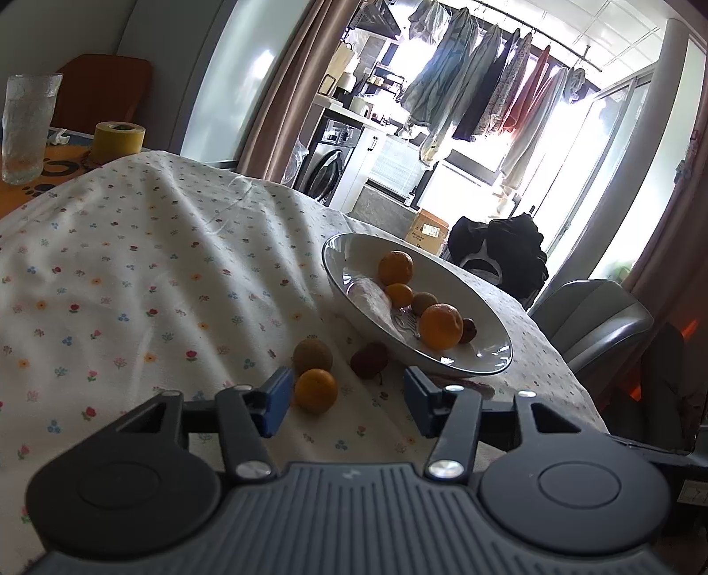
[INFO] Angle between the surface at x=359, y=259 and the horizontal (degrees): 38
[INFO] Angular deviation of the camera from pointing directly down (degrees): 63
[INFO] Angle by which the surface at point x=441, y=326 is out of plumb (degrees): 33
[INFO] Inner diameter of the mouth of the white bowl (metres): 0.194
